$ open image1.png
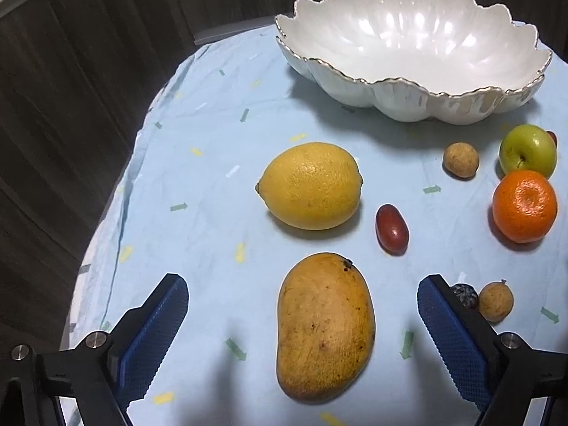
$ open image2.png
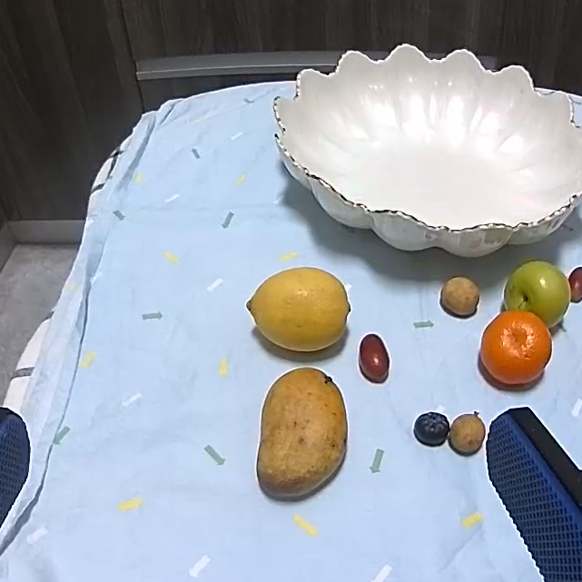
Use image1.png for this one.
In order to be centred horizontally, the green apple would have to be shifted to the left.
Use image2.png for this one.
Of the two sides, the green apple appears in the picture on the right.
